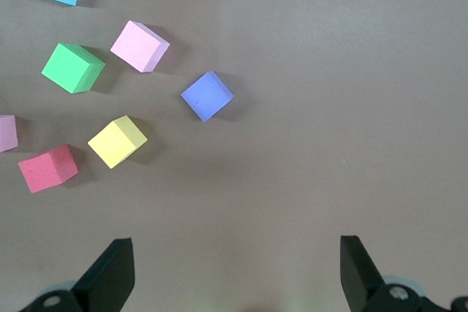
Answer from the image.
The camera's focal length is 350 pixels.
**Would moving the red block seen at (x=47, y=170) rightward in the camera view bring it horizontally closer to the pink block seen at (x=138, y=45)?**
yes

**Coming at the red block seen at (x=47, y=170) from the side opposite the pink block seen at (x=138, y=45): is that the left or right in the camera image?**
left

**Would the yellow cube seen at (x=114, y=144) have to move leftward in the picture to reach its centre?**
no

